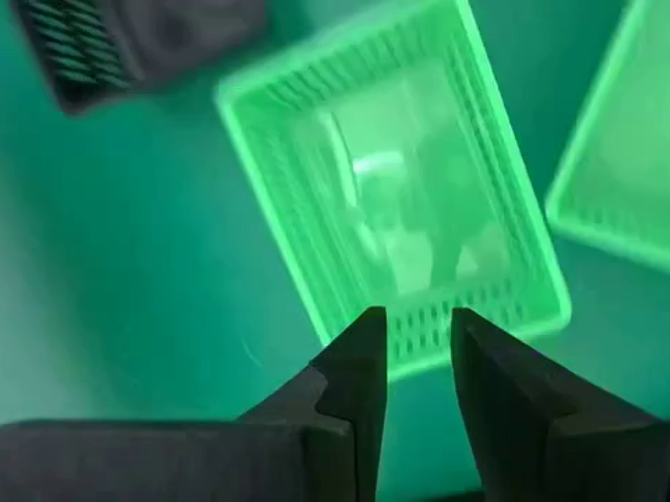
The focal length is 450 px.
Question: What's the along-axis gap between the gripper tips and the green basket seen at (397, 209) in millimetres? Number only.
Answer: 157

